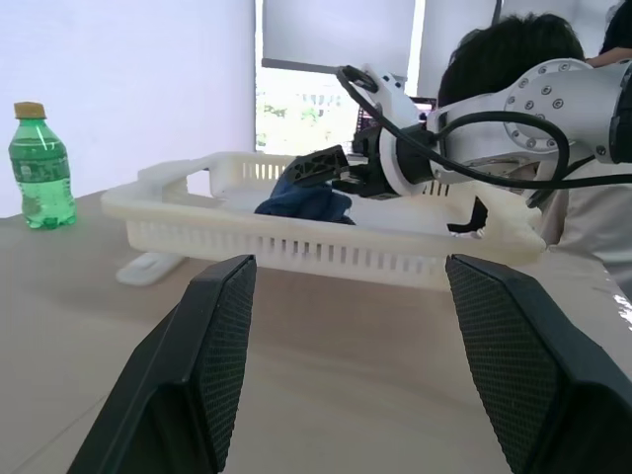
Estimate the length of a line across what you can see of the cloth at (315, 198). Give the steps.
Real size ≈ 7.4 cm
Edges: (272, 193), (350, 203)
Size in pixels = √((350 - 272)² + (203 - 193)²) = 79 px
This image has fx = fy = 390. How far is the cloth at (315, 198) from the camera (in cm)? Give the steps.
Distance = focal length × real size / size in pixels = 390 × 7.4 / 79 = 36.5 cm
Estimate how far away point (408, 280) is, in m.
0.30
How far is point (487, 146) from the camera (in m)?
0.26
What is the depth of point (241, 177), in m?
0.56
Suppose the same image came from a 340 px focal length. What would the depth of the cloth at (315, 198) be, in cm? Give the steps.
Distance = focal length × real size / size in pixels = 340 × 7.4 / 79 = 31.8 cm
